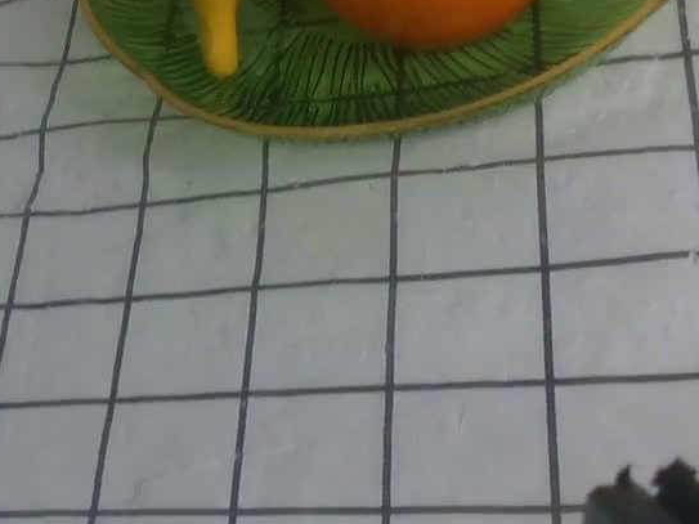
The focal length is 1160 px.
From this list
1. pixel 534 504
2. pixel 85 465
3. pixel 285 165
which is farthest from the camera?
pixel 285 165

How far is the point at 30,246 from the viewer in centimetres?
43.7

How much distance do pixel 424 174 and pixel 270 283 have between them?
0.07m

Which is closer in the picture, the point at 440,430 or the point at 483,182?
the point at 440,430

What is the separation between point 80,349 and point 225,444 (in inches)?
2.79

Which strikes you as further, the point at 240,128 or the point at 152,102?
the point at 152,102

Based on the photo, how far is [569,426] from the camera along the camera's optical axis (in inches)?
13.80

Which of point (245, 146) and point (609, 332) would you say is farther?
point (245, 146)

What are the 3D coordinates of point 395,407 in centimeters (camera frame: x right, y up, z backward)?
(1.4, -4.5, -36.6)

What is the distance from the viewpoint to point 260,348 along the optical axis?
1.275 feet

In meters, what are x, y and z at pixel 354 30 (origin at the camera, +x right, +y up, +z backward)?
(0.002, 0.089, -0.454)

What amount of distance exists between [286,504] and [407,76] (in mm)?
168

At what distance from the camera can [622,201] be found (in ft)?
1.27

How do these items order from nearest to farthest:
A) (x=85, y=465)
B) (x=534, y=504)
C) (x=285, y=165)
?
1. (x=534, y=504)
2. (x=85, y=465)
3. (x=285, y=165)

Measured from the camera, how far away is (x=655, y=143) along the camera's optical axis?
396 mm

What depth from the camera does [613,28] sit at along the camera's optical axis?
376mm

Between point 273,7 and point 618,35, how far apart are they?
15.1 cm

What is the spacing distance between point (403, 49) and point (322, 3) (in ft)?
0.15

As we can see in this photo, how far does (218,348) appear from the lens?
1.288ft

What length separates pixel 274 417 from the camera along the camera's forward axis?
0.37 m

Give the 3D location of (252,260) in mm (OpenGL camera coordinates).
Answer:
(-34, 1, -409)

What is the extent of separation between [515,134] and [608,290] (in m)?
0.07

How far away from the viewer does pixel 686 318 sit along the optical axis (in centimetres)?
36.1
